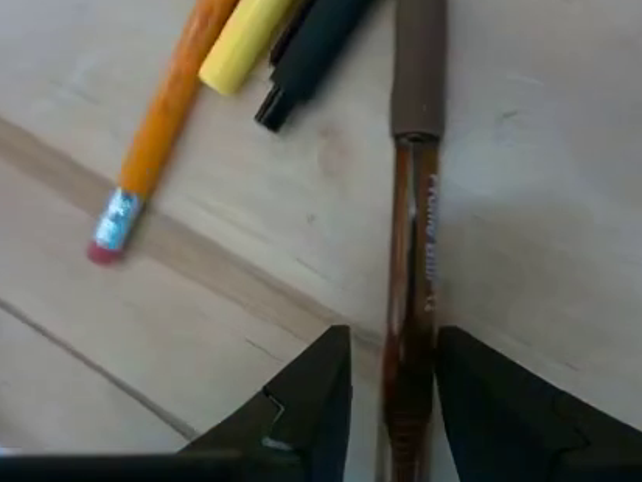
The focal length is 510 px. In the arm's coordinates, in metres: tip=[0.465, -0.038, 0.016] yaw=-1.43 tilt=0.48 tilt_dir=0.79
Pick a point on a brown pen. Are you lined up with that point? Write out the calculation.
Brown pen: at (414, 241)
Where the gripper would land: (395, 347)
Offset right in the picture ≈ 0.005 m
Offset up in the picture ≈ 0.023 m
Picture right, in the arm's axes = (cos(yaw), sin(yaw)) = (cos(-1.43), sin(-1.43)) = (0.140, -0.990)
Picture up, in the arm's axes = (-sin(yaw), cos(yaw)) = (0.990, 0.140)
Move = offset right × picture right + offset up × picture up = 0.005 × (0.140, -0.990) + 0.023 × (0.990, 0.140) = (0.023, -0.002) m
Goal = tip + move = (0.465, -0.038) + (0.023, -0.002) = (0.488, -0.040) m
Distance to move = √(0.023² + (-0.002)²) = 0.023 m
Lined up (within 0.02 m)? 0.023 ≥ 0.02, so no
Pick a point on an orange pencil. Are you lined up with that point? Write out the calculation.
Orange pencil: at (167, 108)
Where the gripper would land: (395, 347)
Offset right in the picture ≈ -0.052 m
Offset up in the picture ≈ 0.055 m
Picture right, in the arm's axes = (cos(yaw), sin(yaw)) = (cos(-1.43), sin(-1.43)) = (0.140, -0.990)
Picture up, in the arm's axes = (-sin(yaw), cos(yaw)) = (0.990, 0.140)
Move = offset right × picture right + offset up × picture up = -0.052 × (0.140, -0.990) + 0.055 × (0.990, 0.140) = (0.047, 0.059) m
Goal = tip + move = (0.465, -0.038) + (0.047, 0.059) = (0.512, 0.021) m
Distance to move = √(0.047² + 0.059²) = 0.075 m
Lined up (within 0.02 m)? 0.075 ≥ 0.02, so no
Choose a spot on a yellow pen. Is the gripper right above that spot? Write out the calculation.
Yellow pen: at (255, 31)
Where the gripper would land: (395, 347)
Offset right in the picture ≈ -0.029 m
Offset up in the picture ≈ 0.070 m
Picture right, in the arm's axes = (cos(yaw), sin(yaw)) = (cos(-1.43), sin(-1.43)) = (0.140, -0.990)
Picture up, in the arm's axes = (-sin(yaw), cos(yaw)) = (0.990, 0.140)
Move = offset right × picture right + offset up × picture up = -0.029 × (0.140, -0.990) + 0.070 × (0.990, 0.140) = (0.065, 0.039) m
Goal = tip + move = (0.465, -0.038) + (0.065, 0.039) = (0.530, 0.001) m
Distance to move = √(0.065² + 0.039²) = 0.076 m
Lined up (within 0.02 m)? 0.076 ≥ 0.02, so no
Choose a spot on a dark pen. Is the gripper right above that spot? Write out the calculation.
Dark pen: at (321, 45)
Where the gripper would land: (395, 347)
Offset right in the picture ≈ -0.015 m
Offset up in the picture ≈ 0.066 m
Picture right, in the arm's axes = (cos(yaw), sin(yaw)) = (cos(-1.43), sin(-1.43)) = (0.140, -0.990)
Picture up, in the arm's axes = (-sin(yaw), cos(yaw)) = (0.990, 0.140)
Move = offset right × picture right + offset up × picture up = -0.015 × (0.140, -0.990) + 0.066 × (0.990, 0.140) = (0.063, 0.024) m
Goal = tip + move = (0.465, -0.038) + (0.063, 0.024) = (0.528, -0.014) m
Distance to move = √(0.063² + 0.024²) = 0.067 m
Lined up (within 0.02 m)? 0.067 ≥ 0.02, so no
